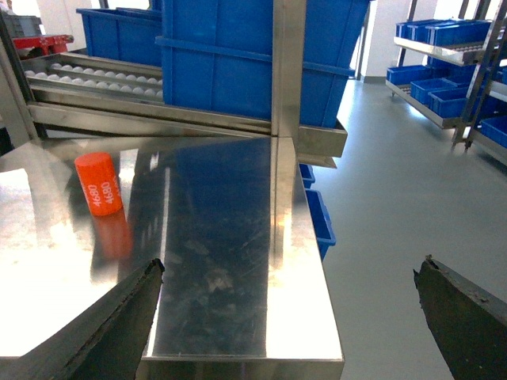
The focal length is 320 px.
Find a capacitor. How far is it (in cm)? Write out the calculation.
Position in the image: (98, 183)
Edge pixels: (83, 189), (117, 178)
Apparent size = √((117 - 83)² + (189 - 178)²) = 36 px
Physical size ≈ 4.8 cm
Depth = focal length · physical size / apparent size = 320 · 4.8 / 36 = 42.7 cm
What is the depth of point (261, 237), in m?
0.419
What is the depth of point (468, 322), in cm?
7.7
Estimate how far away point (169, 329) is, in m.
0.296
